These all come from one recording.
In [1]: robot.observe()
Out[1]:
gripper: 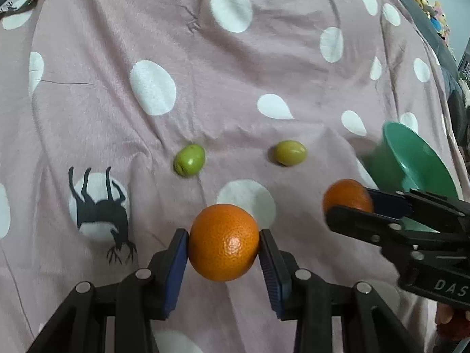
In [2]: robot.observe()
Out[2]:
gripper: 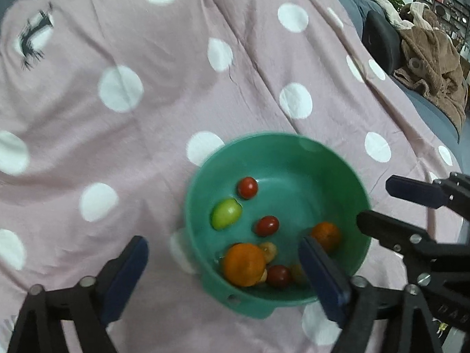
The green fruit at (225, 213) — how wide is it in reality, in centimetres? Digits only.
4
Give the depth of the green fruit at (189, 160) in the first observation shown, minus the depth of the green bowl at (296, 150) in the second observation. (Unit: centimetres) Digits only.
-4
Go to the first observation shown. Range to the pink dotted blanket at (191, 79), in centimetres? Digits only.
25
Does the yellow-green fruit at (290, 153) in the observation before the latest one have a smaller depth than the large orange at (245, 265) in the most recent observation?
No.
